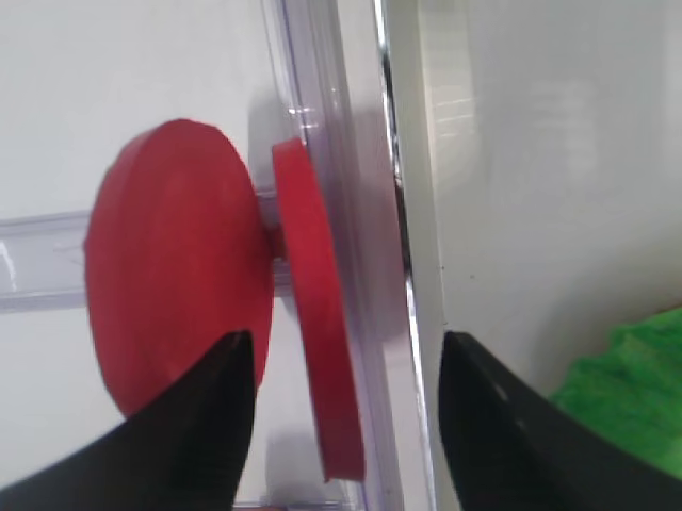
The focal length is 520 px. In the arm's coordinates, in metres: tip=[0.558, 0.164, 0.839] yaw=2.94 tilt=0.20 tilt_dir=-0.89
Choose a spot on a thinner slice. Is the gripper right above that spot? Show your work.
Thinner slice: at (314, 319)
Spot straight below the gripper: (346, 352)
Offset right in the image ≈ -0.003 m
Offset up in the image ≈ 0.018 m
Image right, in the arm's axes = (cos(yaw), sin(yaw)) = (cos(2.94), sin(2.94)) = (-0.980, 0.200)
Image up, in the arm's axes = (-sin(yaw), cos(yaw)) = (-0.200, -0.980)
Move = offset right · image right + offset up · image up = -0.003 · (-0.980, 0.200) + 0.018 · (-0.200, -0.980) = (-0.001, -0.018) m
Goal = tip + move = (0.558, 0.164) + (-0.001, -0.018) = (0.557, 0.146) m
Distance to move = √((-0.001)² + (-0.018)²) = 0.018 m
Lined up (within 0.02 m)? 0.018 < 0.02, so yes
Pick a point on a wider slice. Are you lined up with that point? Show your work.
Wider slice: at (176, 287)
Spot straight below the gripper: (346, 352)
Offset right in the image ≈ -0.035 m
Offset up in the image ≈ 0.018 m
Image right, in the arm's axes = (cos(yaw), sin(yaw)) = (cos(2.94), sin(2.94)) = (-0.980, 0.200)
Image up, in the arm's axes = (-sin(yaw), cos(yaw)) = (-0.200, -0.980)
Move = offset right · image right + offset up · image up = -0.035 · (-0.980, 0.200) + 0.018 · (-0.200, -0.980) = (0.031, -0.025) m
Goal = tip + move = (0.558, 0.164) + (0.031, -0.025) = (0.589, 0.139) m
Distance to move = √(0.031² + (-0.025)²) = 0.040 m
Lined up (within 0.02 m)? 0.040 ≥ 0.02, so no
